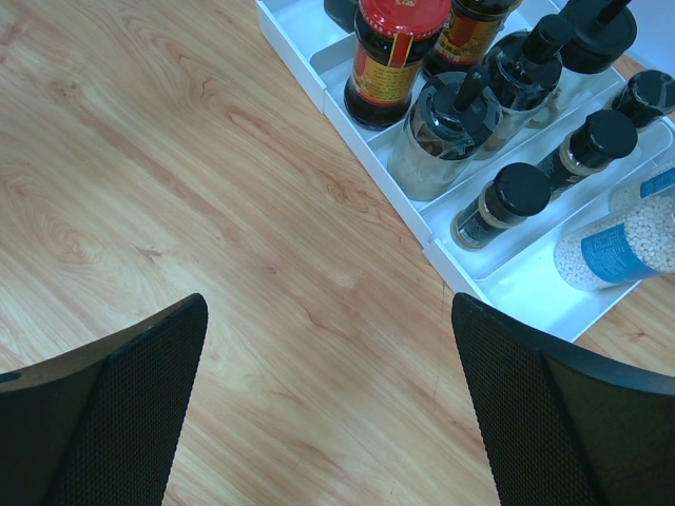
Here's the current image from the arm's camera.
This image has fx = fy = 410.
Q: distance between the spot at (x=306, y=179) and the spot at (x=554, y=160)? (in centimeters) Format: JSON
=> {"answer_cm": 22.2}
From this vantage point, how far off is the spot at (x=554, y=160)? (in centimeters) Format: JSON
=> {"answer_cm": 35.0}
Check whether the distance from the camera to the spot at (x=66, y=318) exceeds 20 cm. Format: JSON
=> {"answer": true}
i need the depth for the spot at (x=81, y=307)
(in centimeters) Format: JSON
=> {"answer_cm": 35.3}
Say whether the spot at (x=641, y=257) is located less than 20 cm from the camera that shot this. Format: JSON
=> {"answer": false}
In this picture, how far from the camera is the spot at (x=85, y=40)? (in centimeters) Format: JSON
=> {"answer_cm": 42.0}
